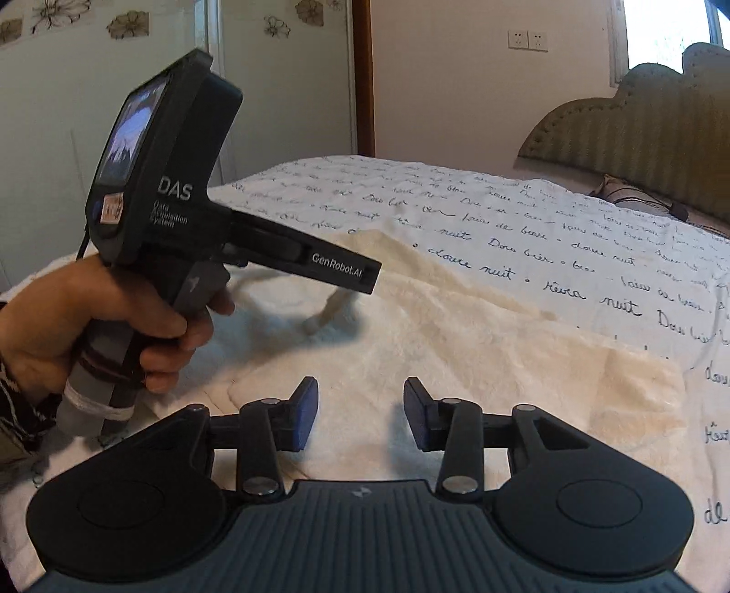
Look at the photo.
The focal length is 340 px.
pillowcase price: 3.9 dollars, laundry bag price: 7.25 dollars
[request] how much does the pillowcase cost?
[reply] the pillowcase costs 3.9 dollars.
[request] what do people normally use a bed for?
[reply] it's normally used for sleeping or resting on.
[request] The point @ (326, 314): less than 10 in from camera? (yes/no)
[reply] Yes
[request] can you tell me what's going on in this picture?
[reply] a hand holds a black handheld device over a bed with a cream cloth lying on it, with a black gripper at the bottom of the view.
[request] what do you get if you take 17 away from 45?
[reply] 28
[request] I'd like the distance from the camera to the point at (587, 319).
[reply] 9.7 in
